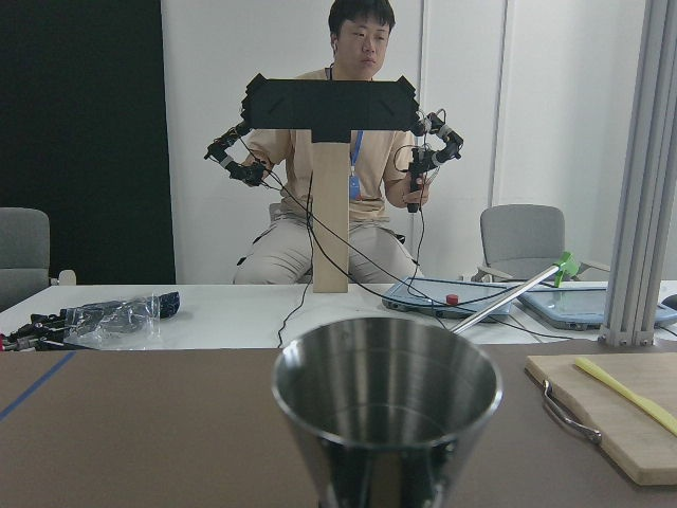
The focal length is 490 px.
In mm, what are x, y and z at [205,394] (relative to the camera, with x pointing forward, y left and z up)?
(574, 156, -160)

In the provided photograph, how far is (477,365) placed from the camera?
0.268 metres

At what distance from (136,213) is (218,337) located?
1.619 m

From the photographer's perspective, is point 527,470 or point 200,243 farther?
point 200,243

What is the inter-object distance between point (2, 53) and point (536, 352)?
2551mm

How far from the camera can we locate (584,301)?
3.874 ft

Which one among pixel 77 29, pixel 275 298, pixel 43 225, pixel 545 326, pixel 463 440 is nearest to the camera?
pixel 463 440

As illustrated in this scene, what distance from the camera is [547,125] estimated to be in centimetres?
259.8

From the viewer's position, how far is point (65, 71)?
223.7 centimetres

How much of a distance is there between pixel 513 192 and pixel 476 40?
800 millimetres

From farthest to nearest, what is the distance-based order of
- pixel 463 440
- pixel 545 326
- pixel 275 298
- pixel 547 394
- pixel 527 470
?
pixel 275 298 > pixel 545 326 > pixel 547 394 > pixel 527 470 > pixel 463 440

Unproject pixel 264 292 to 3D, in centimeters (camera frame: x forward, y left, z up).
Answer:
(131.6, 19.8, -9.6)

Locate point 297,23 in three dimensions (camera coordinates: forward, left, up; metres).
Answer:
(2.378, 0.200, 1.126)

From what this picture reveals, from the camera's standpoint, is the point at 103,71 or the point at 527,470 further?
the point at 103,71

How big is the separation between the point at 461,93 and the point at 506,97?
9.37 inches

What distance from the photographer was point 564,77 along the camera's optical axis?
2.554 meters

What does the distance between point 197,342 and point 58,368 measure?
363 millimetres

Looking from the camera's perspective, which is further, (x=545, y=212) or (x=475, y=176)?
(x=475, y=176)

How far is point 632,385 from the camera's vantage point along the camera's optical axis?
57.0cm

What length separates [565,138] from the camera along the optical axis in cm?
262.5

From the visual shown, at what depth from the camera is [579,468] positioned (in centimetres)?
45.0

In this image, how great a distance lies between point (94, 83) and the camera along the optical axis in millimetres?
2264

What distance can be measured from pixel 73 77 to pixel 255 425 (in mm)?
2298
